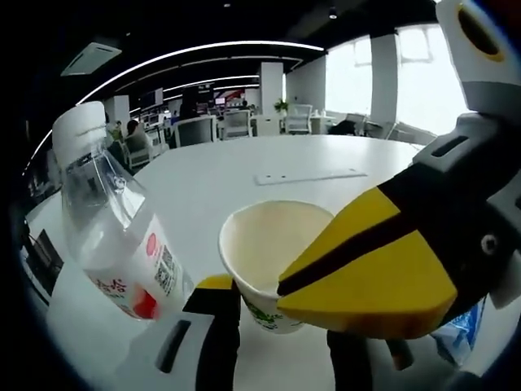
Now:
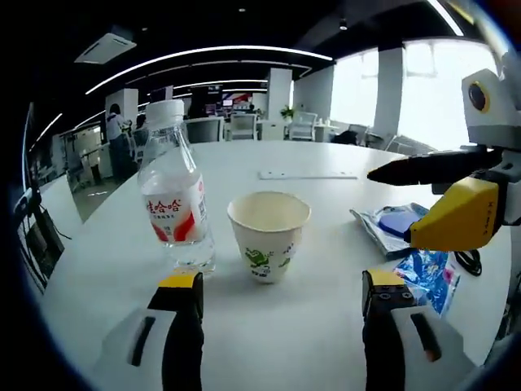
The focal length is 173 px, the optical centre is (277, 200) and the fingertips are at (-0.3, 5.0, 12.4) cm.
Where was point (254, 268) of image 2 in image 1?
[259, 319]
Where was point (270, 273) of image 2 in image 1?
[278, 328]
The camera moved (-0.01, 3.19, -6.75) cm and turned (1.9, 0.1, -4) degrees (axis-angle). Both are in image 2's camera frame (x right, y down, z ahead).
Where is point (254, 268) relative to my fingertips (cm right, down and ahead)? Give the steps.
In image 1: (259, 319)
Lens distortion: too large to triangulate
Depth by eye: about 16.0 cm
Right of the camera: about -2.3 cm
Down from the camera: about 6.6 cm
From the fingertips = (right, down, depth) - fingertips = (-2.3, 6.6, 16.0) - (-0.3, 5.0, 12.4) = (-2.0, 1.6, 3.6) cm
Between the fingers? no
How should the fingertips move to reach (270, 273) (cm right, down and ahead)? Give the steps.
In image 1: (278, 328)
Lens distortion: too large to triangulate
Depth by eye: about 16.1 cm
Right of the camera: about -0.7 cm
Down from the camera: about 7.2 cm
From the fingertips = (right, down, depth) - fingertips = (-0.7, 7.2, 16.1) - (-0.3, 5.0, 12.4) = (-0.4, 2.2, 3.7) cm
Between the fingers? no
